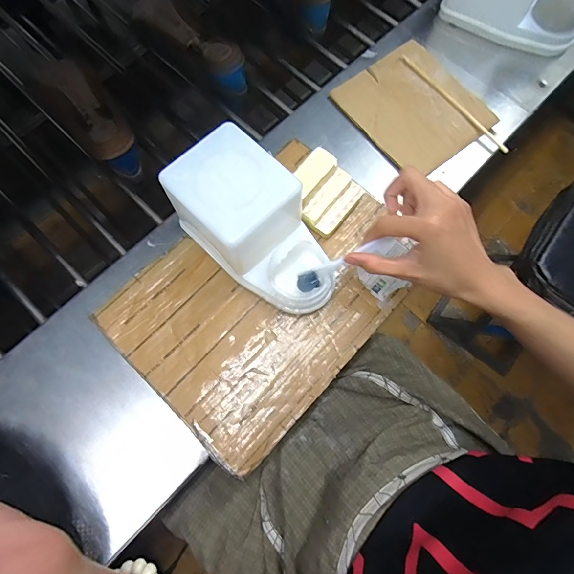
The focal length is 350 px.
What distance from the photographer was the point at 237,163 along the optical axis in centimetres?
32.8

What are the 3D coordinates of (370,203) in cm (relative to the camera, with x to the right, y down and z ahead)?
(10.4, -10.4, 43.5)

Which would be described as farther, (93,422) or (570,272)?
(570,272)

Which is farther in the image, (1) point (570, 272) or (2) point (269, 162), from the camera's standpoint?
(1) point (570, 272)

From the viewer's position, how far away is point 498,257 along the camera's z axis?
1168 mm

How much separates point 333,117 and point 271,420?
0.399m

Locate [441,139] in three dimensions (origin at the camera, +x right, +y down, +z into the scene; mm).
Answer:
(207, -198, 469)

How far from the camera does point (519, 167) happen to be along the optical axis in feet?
4.699

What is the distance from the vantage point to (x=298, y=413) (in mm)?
367

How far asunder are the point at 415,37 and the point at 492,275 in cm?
42.5

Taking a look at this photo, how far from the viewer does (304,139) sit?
0.475m

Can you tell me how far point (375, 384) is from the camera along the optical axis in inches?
17.42

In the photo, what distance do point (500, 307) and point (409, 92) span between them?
33.7 cm

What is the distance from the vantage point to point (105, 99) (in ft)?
1.564

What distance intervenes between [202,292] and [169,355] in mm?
78

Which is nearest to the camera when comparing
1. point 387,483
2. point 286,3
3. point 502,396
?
point 387,483

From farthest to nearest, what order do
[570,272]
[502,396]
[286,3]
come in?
[502,396] → [570,272] → [286,3]

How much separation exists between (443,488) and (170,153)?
32.13 inches

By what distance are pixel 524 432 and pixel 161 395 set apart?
3.980ft

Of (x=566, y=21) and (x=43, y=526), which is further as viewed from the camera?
(x=566, y=21)

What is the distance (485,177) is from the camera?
4.586 feet

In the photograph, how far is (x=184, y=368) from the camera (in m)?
0.379

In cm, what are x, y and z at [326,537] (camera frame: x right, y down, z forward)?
(3.9, 25.1, 35.0)
